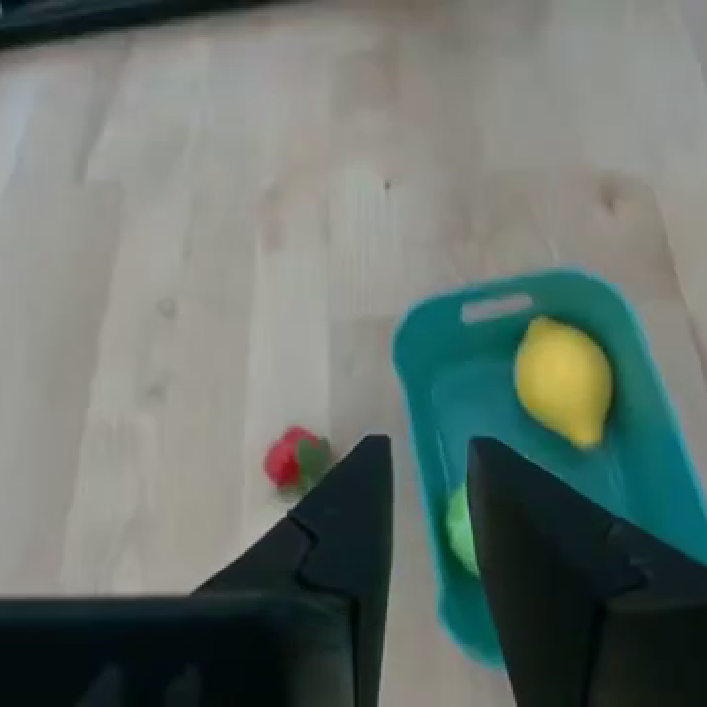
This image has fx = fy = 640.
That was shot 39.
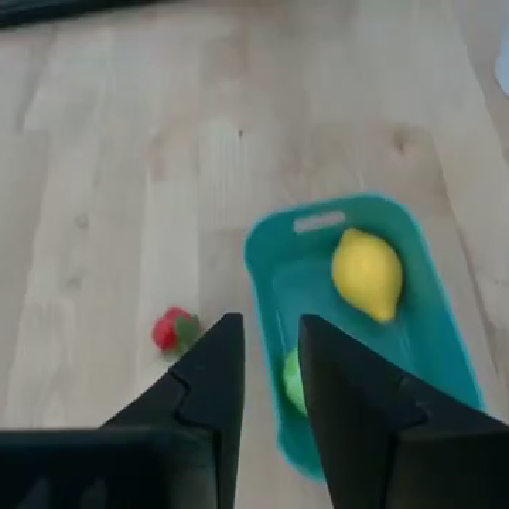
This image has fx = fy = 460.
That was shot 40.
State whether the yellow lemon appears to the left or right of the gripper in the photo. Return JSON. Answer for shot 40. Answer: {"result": "right"}
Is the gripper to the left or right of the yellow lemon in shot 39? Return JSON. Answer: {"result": "left"}
